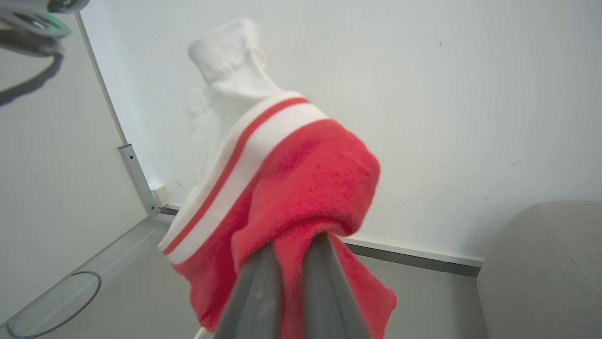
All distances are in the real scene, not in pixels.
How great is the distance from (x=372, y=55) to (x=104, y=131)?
817 millimetres

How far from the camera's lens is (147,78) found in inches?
28.77

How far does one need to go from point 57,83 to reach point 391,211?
0.99 metres

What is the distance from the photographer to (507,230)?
1.394 feet

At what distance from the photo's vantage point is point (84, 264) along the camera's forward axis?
0.69 metres

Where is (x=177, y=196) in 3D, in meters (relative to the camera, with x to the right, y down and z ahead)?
(-0.486, 0.114, 0.914)

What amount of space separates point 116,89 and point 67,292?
2.134 ft

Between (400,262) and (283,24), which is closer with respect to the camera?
(283,24)

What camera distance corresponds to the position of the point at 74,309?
0.63 m

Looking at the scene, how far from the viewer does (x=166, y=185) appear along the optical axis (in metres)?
0.91

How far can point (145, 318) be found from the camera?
1.954ft

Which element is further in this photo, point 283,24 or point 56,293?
point 56,293

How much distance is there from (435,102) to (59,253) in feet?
3.46

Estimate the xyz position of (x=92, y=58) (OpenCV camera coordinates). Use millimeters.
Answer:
(-632, -336, 679)

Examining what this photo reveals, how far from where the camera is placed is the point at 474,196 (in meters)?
0.54

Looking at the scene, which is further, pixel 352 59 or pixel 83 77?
pixel 83 77

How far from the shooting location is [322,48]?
20.39 inches

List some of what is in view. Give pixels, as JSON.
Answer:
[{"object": "red clothing", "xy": [306, 179]}]
